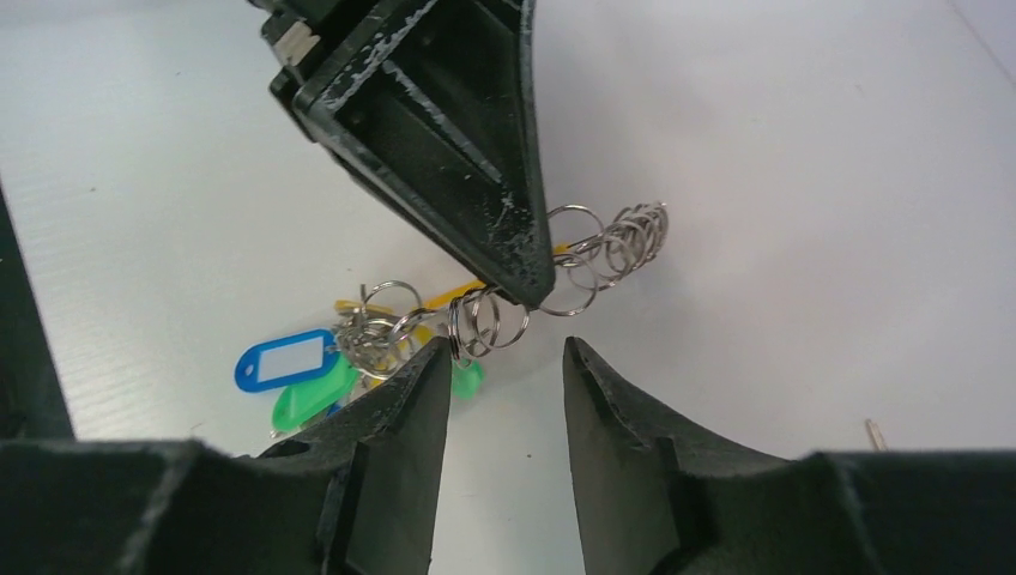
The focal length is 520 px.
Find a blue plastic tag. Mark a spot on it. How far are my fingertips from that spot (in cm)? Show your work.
Where the fingertips would meet: pixel (505, 347), depth ≈ 14.9 cm
Blue plastic tag: pixel (290, 359), depth ≈ 22.8 cm
Ahead = object depth - fingertip depth = 22.8 - 14.9 = 7.9 cm
Right of the fingertips ≈ -9.7 cm
Down from the fingertips ≈ 1.5 cm
Straight-line distance = √(ahead² + right² + down²) = √(7.9² + (-9.7)² + 1.5²) = 12.6 cm
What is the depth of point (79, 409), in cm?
20.5
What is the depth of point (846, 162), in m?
0.358
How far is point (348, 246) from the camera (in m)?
0.252
